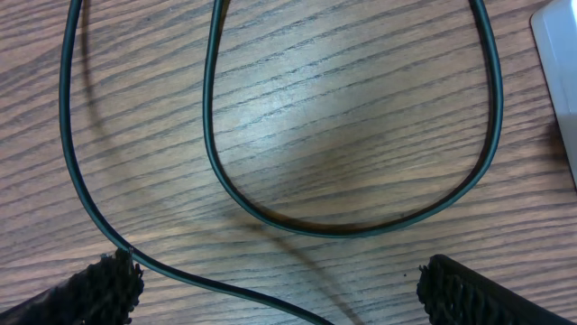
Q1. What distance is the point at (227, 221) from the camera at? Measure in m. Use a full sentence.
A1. Relative to the camera, the point at (227, 221) sits at a depth of 0.172 meters.

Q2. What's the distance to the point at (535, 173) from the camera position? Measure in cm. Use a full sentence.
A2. The z-distance from the camera to the point at (535, 173) is 15.8 centimeters.

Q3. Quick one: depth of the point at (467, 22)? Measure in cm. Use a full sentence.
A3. The z-distance from the camera to the point at (467, 22) is 15.2 centimeters.

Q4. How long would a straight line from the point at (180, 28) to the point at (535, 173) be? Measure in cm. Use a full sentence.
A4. The 3D distance between the point at (180, 28) and the point at (535, 173) comes to 21.1 centimeters.

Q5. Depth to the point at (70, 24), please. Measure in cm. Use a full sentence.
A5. Seen from the camera, the point at (70, 24) lies at a depth of 15.6 centimeters.

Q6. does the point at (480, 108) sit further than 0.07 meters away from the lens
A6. yep

